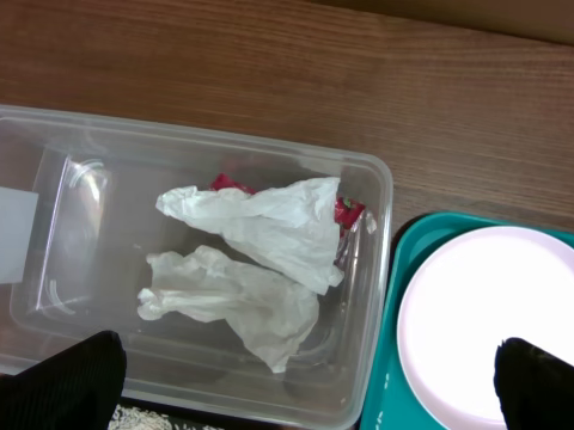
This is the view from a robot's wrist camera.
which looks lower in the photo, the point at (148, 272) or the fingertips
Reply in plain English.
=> The fingertips are lower in the photo.
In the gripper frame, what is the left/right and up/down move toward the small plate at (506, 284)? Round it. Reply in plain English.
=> In the gripper's own frame, pointing the fingers straight at the small plate at (506, 284) calls for a shift of 17 centimetres right and 13 centimetres down.
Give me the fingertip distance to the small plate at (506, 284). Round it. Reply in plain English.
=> The straight-line distance between the gripper tips and the small plate at (506, 284) is 30 centimetres.
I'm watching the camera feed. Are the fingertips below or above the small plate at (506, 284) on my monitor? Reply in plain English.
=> In the camera image, the fingertips are below the small plate at (506, 284).
